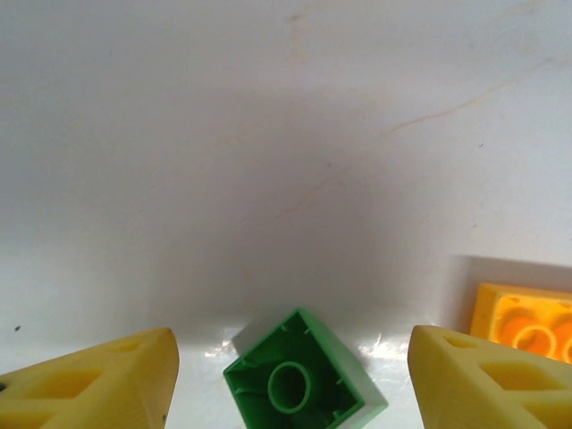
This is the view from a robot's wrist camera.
Query: If I tell you to grab whichever is farther right in the image, which do you take, the small green lego @ (298, 379) or the orange lego @ (519, 317)?
Options: the small green lego | the orange lego
Result: the orange lego
Query: Should I tell a person facing the camera to turn to their right from the small green lego @ (298, 379) to find the orange lego @ (519, 317)?
Options: no | yes
Result: no
